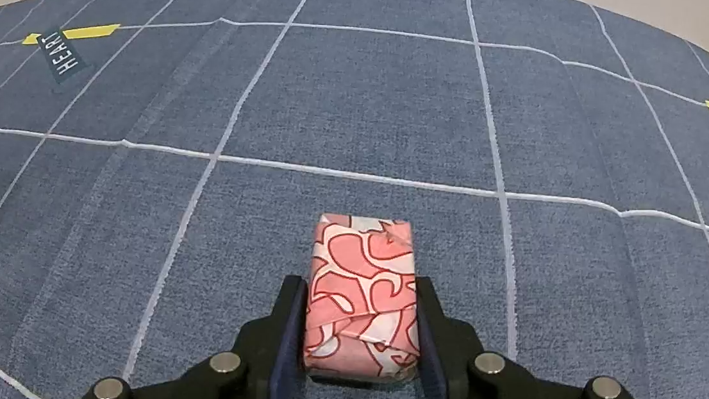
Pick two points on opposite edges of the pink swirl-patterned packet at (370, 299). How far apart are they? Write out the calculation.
Physical size ≈ 2.9 cm
Opposite edges: (309, 294), (415, 303)
Size in the image = sqrt((415 - 309)^2 + (303 - 294)^2) = 106 px
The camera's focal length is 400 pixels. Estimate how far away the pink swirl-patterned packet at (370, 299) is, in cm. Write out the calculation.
Distance from the camera = focal length * physical size / size in the image = 400 * 2.9 / 106 = 10.9 cm
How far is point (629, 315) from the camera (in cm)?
12.1
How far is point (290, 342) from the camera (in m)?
0.089
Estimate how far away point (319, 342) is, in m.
0.097
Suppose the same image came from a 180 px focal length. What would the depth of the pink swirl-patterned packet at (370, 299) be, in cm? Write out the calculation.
Distance from the camera = focal length * physical size / size in the image = 180 * 2.9 / 106 = 4.9 cm
